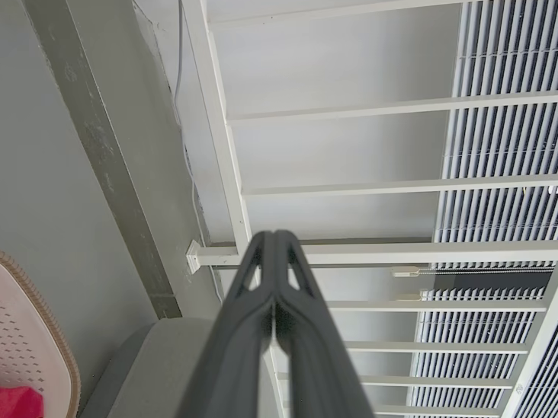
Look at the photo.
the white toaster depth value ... White toaster not visible
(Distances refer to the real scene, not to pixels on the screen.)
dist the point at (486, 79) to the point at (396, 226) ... 19.7 inches
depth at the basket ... 15.9 inches
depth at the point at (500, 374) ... 45.9 inches
